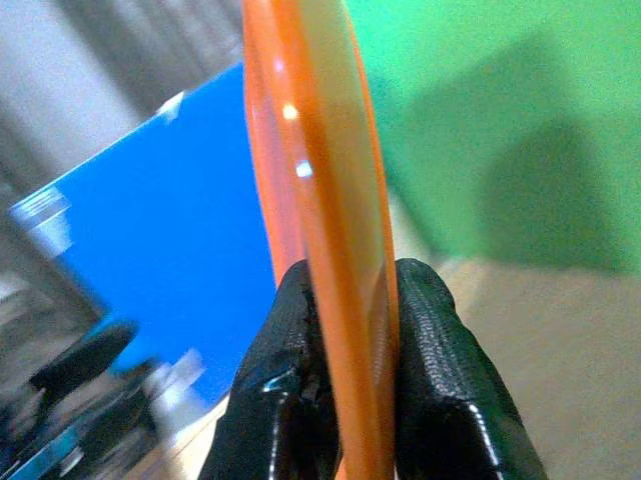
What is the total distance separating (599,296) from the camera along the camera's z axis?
0.931ft

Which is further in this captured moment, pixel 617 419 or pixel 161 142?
pixel 161 142

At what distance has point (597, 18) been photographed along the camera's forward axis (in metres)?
0.195

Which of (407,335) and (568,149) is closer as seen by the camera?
(407,335)

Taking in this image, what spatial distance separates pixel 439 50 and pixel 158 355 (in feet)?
1.262

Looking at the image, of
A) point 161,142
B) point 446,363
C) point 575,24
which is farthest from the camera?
point 161,142

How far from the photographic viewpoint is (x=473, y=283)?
36.9cm

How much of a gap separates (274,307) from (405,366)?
0.083 ft

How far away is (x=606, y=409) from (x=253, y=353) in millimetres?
245

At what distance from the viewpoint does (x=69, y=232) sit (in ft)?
1.282

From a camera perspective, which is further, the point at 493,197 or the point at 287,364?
the point at 493,197

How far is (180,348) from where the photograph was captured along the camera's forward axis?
1.412 feet

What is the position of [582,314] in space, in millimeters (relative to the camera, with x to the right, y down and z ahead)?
(181, 55, 280)

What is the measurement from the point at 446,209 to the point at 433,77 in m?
0.131

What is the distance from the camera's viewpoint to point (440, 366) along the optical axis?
0.203ft

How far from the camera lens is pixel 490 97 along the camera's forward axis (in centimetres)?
26.9

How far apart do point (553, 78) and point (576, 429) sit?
198mm

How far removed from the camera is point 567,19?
20.6cm

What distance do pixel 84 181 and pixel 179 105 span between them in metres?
0.120

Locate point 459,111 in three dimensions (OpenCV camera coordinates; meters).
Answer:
(0.102, -0.091, 0.297)

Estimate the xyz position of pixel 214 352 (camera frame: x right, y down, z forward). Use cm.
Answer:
(-11.6, 12.8, 44.3)

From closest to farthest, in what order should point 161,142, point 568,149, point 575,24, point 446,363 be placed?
point 446,363 < point 575,24 < point 568,149 < point 161,142

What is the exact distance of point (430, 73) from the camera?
0.295 metres
